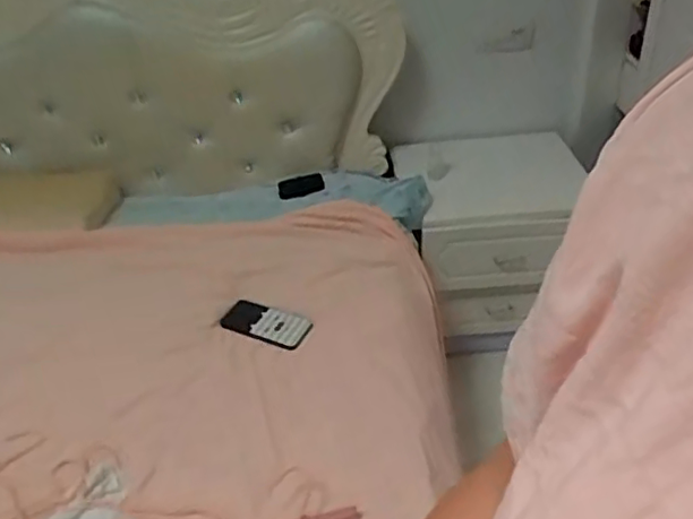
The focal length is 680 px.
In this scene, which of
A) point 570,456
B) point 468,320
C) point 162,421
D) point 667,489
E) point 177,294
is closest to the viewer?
point 667,489

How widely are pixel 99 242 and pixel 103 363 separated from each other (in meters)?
0.260

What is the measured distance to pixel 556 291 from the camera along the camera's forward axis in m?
0.256

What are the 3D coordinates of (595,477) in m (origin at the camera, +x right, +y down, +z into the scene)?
(0.079, 0.070, 0.215)

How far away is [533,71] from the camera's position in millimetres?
1537

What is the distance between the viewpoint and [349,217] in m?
1.288

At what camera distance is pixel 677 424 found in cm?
19.9

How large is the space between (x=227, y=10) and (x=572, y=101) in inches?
32.94

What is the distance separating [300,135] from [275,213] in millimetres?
210

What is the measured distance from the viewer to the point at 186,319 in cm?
113.3

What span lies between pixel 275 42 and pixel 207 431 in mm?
809

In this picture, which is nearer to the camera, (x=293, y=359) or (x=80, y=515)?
(x=80, y=515)

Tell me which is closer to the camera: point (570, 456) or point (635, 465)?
point (635, 465)

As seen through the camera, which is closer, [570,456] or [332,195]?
[570,456]

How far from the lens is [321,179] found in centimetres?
143.8

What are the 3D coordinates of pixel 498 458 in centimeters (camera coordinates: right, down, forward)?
(9.1, 12.0, 40.5)

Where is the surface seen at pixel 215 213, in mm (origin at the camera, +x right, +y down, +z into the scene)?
(-276, -98, 1433)

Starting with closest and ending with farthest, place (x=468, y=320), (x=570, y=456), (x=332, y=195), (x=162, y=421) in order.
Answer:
1. (x=570, y=456)
2. (x=162, y=421)
3. (x=332, y=195)
4. (x=468, y=320)

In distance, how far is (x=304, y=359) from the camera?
1.105m

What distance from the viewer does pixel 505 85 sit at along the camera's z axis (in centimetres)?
154.2

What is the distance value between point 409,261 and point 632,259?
1183 millimetres

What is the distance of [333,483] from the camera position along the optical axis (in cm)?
90.1

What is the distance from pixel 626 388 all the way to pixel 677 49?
47.51 inches
